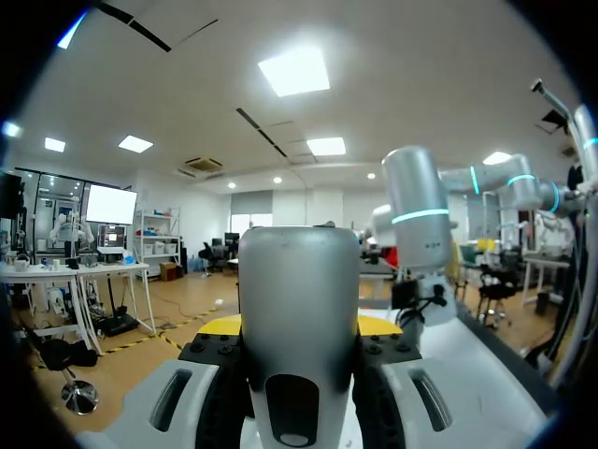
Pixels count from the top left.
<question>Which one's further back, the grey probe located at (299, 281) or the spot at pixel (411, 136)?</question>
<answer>the spot at pixel (411, 136)</answer>
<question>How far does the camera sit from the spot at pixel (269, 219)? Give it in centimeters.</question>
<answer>549 cm</answer>
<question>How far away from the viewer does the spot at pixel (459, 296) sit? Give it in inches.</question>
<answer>89 in</answer>
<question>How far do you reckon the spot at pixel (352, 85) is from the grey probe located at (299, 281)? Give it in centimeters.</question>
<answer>232 cm</answer>
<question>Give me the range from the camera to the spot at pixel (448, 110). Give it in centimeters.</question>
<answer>168 cm</answer>
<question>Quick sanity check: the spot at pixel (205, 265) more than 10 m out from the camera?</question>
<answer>no</answer>
